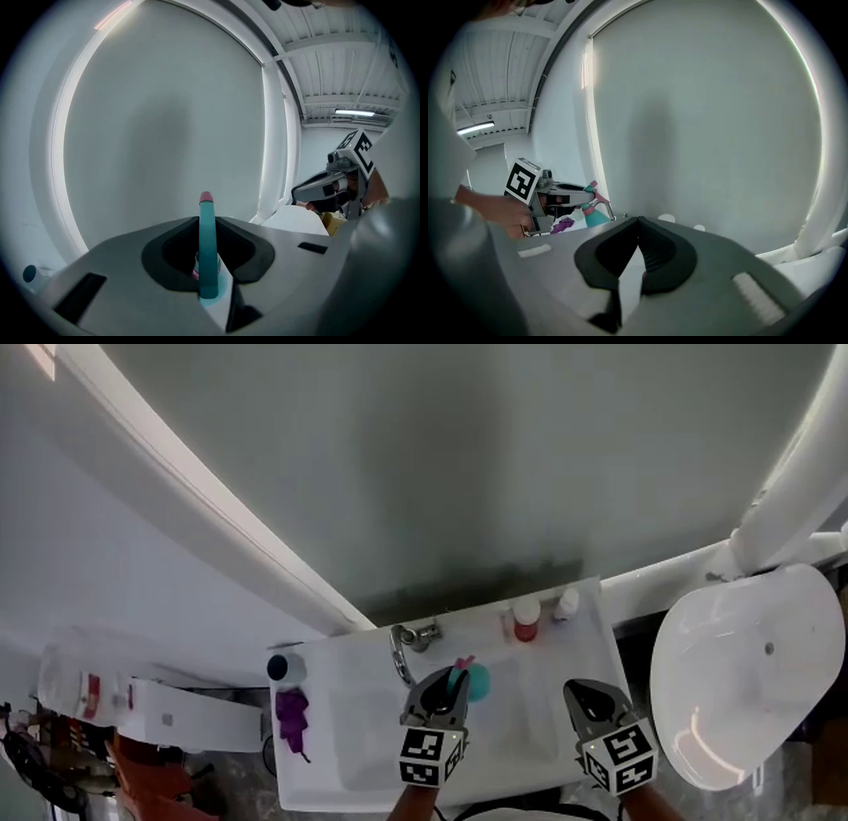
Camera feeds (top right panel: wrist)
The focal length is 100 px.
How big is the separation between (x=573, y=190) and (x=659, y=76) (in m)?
0.592

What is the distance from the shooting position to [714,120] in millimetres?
329

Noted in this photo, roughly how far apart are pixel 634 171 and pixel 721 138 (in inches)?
18.76

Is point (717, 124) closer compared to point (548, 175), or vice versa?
point (548, 175)

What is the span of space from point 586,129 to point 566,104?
0.305m

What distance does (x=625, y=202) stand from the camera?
0.701 meters

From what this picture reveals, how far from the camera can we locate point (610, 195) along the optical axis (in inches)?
30.25

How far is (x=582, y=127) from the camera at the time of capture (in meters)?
0.605

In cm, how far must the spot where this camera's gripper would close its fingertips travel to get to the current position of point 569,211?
20.8

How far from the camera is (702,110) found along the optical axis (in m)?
0.345

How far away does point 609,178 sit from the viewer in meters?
0.725

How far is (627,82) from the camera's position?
47.3 centimetres

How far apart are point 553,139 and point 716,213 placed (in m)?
1.504

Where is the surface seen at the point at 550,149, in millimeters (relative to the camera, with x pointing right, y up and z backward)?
(-1139, 238, -1015)

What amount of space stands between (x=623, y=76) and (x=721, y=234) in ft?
3.574

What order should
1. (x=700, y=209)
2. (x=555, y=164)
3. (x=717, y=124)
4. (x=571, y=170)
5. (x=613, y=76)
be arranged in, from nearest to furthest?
(x=717, y=124), (x=700, y=209), (x=613, y=76), (x=571, y=170), (x=555, y=164)

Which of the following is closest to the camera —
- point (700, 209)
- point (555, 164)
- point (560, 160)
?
point (700, 209)

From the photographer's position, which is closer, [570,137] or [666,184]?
[666,184]

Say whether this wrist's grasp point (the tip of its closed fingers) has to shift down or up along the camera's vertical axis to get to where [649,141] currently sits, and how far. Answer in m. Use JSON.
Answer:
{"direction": "up", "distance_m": 0.190}

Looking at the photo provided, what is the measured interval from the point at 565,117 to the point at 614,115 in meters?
0.444

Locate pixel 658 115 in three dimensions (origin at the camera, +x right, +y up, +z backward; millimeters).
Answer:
(98, 256, -445)

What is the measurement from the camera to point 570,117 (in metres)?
0.599

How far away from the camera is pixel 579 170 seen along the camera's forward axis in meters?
0.667

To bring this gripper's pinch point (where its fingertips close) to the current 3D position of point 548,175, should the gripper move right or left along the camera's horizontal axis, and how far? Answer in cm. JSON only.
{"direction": "left", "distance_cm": 19.8}

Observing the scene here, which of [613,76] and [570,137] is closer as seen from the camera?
[613,76]

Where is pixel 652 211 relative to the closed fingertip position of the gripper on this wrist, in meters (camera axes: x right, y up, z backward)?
(0.098, -0.226, -0.491)

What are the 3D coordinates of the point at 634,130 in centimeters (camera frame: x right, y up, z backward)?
(-1.9, 20.7, -52.7)
